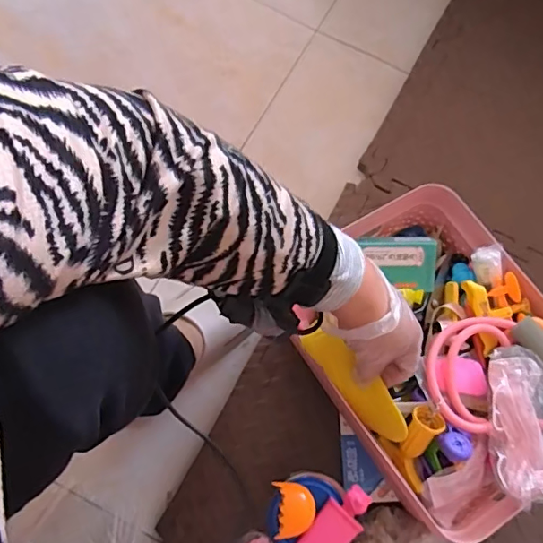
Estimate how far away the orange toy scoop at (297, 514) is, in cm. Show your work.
Opposite edges: (289, 481), (289, 539)
Physical size ≈ 5.9 cm
Size in the image = 539 - 481 = 58 px
Focal length ≈ 510 px
Distance from the camera = focal length · physical size / size in the image = 510 · 5.9 / 58 = 51.9 cm
